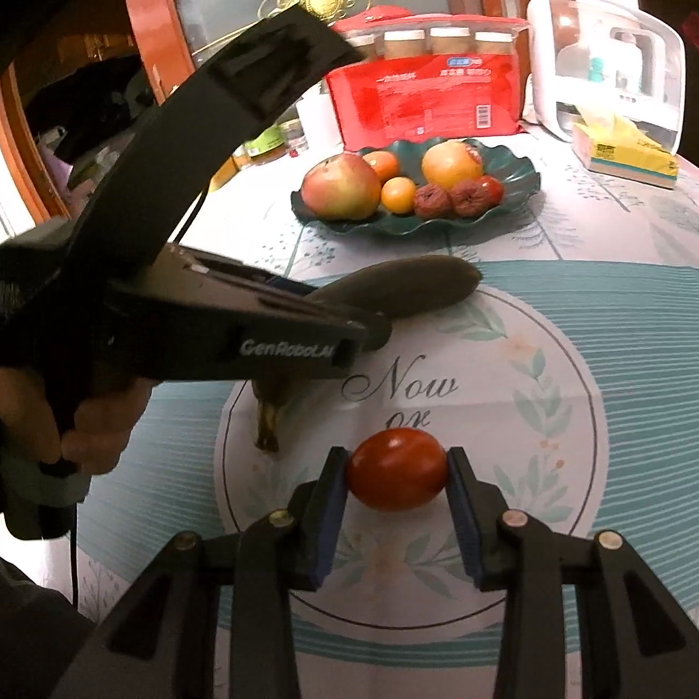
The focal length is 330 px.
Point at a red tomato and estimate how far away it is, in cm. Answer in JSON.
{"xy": [396, 471], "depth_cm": 10.3}
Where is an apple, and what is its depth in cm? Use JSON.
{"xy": [342, 187], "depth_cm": 22.8}
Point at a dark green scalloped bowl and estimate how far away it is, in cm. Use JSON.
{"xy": [519, 178], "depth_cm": 26.4}
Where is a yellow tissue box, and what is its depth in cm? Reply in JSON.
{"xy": [623, 151], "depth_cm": 26.4}
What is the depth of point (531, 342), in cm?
17.1
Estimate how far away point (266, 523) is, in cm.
7.1
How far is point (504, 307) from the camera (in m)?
0.188
